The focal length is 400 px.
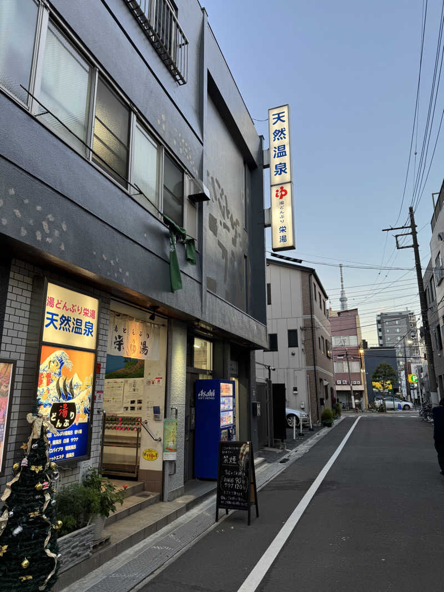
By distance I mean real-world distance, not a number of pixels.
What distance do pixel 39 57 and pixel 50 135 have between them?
1.00 meters

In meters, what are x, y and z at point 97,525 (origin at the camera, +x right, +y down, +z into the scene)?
(-1.59, 2.93, 5.16)

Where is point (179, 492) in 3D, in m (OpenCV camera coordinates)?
(-0.85, 3.95, 8.12)

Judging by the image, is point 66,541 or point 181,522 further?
point 181,522

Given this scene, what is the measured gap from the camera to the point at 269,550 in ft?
18.1

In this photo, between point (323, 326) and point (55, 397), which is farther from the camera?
point (323, 326)

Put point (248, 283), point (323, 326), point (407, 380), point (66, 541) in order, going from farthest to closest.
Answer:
1. point (407, 380)
2. point (323, 326)
3. point (248, 283)
4. point (66, 541)

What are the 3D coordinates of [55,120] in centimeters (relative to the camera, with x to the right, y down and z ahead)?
(-217, -230, 528)

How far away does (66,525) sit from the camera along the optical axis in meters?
4.64

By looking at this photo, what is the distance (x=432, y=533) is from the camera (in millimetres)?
5949

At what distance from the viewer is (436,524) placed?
20.9ft

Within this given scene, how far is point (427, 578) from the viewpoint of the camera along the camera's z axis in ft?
14.8

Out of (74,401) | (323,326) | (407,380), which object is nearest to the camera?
(74,401)

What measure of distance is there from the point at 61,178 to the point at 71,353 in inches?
91.3

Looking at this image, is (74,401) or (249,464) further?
(249,464)

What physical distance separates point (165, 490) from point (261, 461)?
5.21 meters

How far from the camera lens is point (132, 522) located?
6.32m

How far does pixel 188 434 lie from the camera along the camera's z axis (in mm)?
9414

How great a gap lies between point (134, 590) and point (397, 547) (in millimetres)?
3476

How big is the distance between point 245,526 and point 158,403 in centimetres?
281

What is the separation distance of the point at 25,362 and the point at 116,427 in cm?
443

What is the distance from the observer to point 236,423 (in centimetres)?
1244

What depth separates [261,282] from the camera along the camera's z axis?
1460cm
